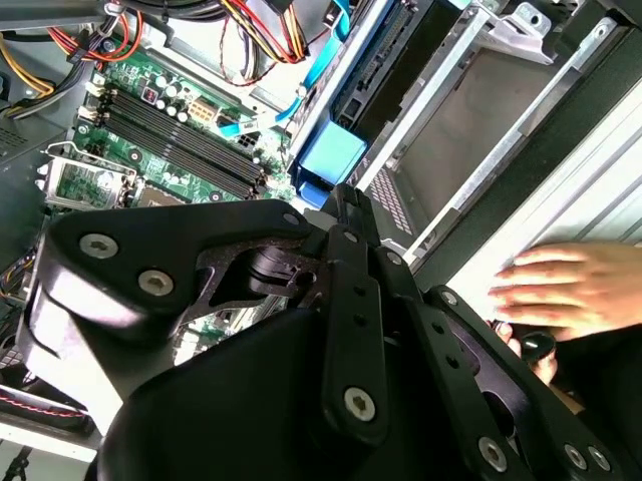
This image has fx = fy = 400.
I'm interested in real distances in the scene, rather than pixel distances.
Euclidean point x=175, y=55–point x=113, y=100: 0.059 meters.
point x=52, y=103 to point x=522, y=395 dist: 0.381 meters.
farther item, point x=52, y=103 vs point x=337, y=299: Point x=52, y=103.
estimated 3D distance, point x=145, y=348 to point x=506, y=376: 0.085 meters.
camera-to-point x=506, y=376 distance: 0.100 meters.
viewer distance to point x=175, y=55: 0.303 meters.
